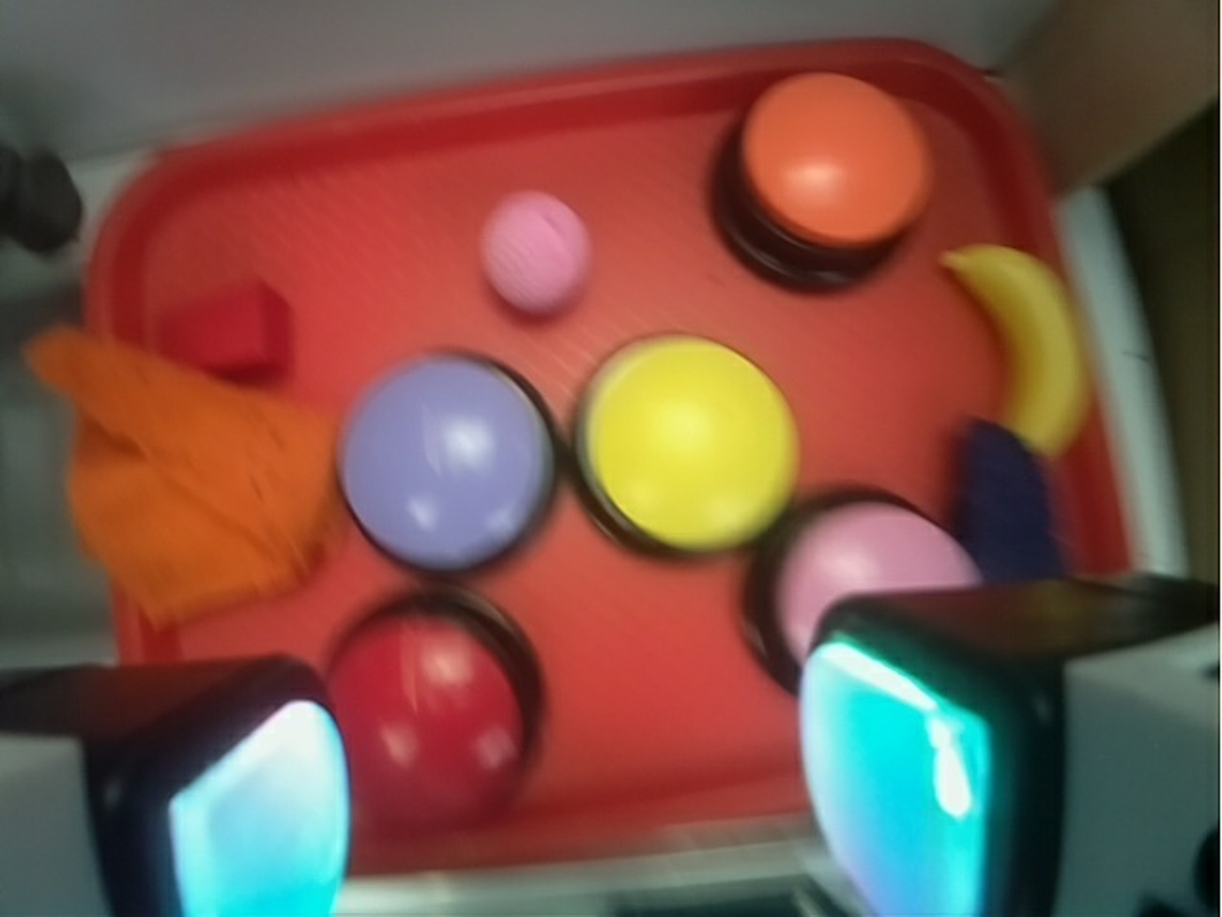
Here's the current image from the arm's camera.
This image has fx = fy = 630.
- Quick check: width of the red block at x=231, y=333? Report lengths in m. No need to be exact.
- 0.04 metres wide.
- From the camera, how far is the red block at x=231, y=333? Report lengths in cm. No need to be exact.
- 24 centimetres or so.
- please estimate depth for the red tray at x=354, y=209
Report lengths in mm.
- Approximately 268 millimetres.
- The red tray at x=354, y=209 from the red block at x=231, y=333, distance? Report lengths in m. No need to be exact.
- Estimated: 0.08 metres.
